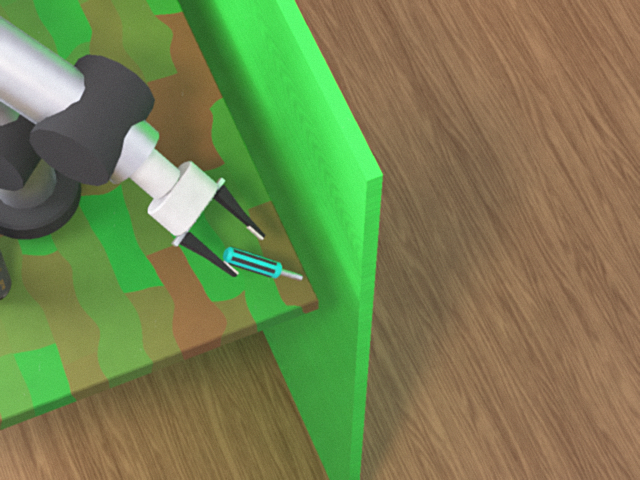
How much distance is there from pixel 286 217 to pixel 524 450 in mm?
816

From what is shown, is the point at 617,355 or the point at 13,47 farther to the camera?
the point at 617,355

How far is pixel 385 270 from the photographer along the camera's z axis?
3.244 metres

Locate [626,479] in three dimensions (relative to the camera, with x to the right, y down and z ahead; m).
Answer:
(0.553, 0.432, 3.050)

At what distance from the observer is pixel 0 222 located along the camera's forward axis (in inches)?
86.54

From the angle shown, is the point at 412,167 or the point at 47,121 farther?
the point at 412,167

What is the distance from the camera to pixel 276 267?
2.109 metres

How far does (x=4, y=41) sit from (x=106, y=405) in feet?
4.245

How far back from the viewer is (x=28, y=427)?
3.091 metres

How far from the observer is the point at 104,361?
2145 mm

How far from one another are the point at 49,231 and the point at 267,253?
288mm

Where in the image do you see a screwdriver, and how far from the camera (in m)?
[257, 264], 2.097 m

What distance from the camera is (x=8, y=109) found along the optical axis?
204.4 cm

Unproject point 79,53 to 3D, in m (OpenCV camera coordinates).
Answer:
(-0.336, -0.261, 2.362)

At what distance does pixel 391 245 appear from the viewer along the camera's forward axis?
10.724 feet

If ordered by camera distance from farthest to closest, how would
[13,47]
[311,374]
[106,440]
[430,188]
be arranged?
[430,188], [106,440], [311,374], [13,47]

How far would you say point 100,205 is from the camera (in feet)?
7.380

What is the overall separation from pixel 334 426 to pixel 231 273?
755 mm
